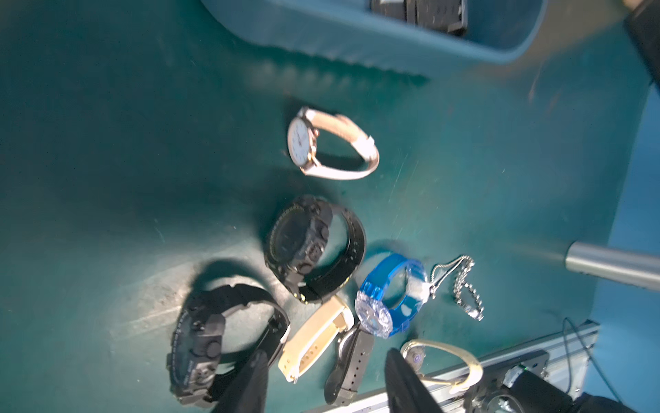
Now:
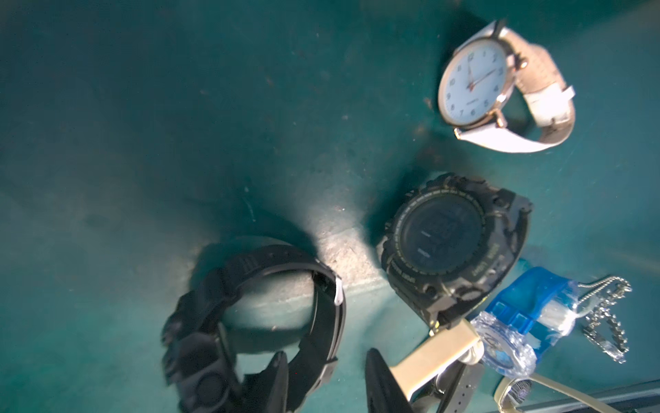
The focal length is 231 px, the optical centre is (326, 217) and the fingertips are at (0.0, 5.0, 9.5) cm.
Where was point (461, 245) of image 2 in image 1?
[298, 239]
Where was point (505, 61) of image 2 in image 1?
[311, 129]
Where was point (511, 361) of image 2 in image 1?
[378, 324]
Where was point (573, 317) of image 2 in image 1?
[427, 287]
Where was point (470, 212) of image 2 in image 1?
[304, 218]
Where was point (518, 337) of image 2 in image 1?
[376, 304]
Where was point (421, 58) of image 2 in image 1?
[272, 127]
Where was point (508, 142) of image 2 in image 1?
[337, 174]
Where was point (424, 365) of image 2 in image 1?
[308, 333]
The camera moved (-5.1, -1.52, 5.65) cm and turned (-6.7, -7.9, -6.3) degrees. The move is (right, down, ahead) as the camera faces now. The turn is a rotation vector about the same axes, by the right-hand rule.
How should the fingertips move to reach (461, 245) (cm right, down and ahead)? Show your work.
Same point in image 1: (298, 239)
Lens distortion: small
Corrected for the turn = (298, 239) rotated by (6.7, 7.9, 6.3) degrees = (329, 210)
Shift in x = 329 − 461 = -132 px
Pixels from centre = 329 − 326 = 3 px
Depth = (focal length × move right − pixels from centre × move ahead) / shift = (231 × (-5.1) − 3 × 5.65) / (-132) = (-1178.1 − 16.95) / (-132) = -1195.05 / (-132) = 9.1 cm
Right of the camera = (x − centre x) × depth / focal length = (461 − 326) × 9.1 / 231 = 5.3 cm
Down from the camera = (y − centre y) × depth / focal length = (245 − 217) × 9.1 / 231 = 1.1 cm
From the fingertips = (right, down, depth) − fingertips = (5.3, 1.1, 9.1) − (0.0, 5.0, 9.5) = (5.3, -3.9, -0.4) cm
Is that point where the fingertips would close? no
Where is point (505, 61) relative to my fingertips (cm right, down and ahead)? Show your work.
Same point in image 1: (311, 129)
Lens distortion: small
Corrected for the turn = (311, 129) rotated by (6.7, 7.9, 6.3) degrees = (355, 97)
Shift in x = 355 − 505 = -150 px
Pixels from centre = 355 − 326 = 29 px
Depth = (focal length × move right − pixels from centre × move ahead) / shift = (231 × (-5.1) − 29 × 5.65) / (-150) = (-1178.1 − 163.85) / (-150) = -1341.95 / (-150) = 8.9 cm
Right of the camera ≈ 6.9 cm
Down from the camera ≈ -5.7 cm
From the fingertips = (right, down, depth) − fingertips = (6.9, -5.7, 8.9) − (0.0, 5.0, 9.5) = (6.9, -10.7, -0.6) cm
Is that point where the fingertips would close? no
